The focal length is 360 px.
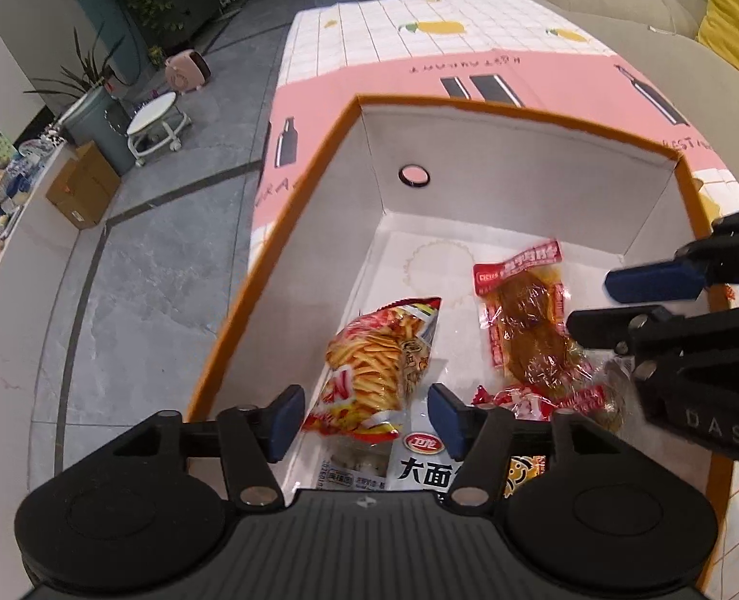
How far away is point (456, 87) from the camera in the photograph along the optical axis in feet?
1.262

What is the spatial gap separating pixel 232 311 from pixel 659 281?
0.186 m

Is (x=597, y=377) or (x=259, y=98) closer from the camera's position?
(x=597, y=377)

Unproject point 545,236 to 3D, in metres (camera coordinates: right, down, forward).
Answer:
(0.139, -0.051, 0.258)

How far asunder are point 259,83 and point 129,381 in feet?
4.298

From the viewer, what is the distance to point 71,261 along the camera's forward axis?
3.456 feet

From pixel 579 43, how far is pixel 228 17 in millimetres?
3346

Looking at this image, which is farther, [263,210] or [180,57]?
[180,57]

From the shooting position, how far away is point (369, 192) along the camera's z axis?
253 mm

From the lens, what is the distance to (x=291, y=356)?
0.188 meters

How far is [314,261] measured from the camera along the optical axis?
195mm

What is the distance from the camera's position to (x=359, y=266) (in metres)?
0.269

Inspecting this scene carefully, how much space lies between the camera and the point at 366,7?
24.49 inches

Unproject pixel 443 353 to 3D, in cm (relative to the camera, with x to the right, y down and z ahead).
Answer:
(4.9, 3.5, 23.3)

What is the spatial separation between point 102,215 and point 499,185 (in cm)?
150.0

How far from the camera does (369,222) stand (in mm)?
268

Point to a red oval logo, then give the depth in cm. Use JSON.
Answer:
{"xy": [424, 443], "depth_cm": 17.8}
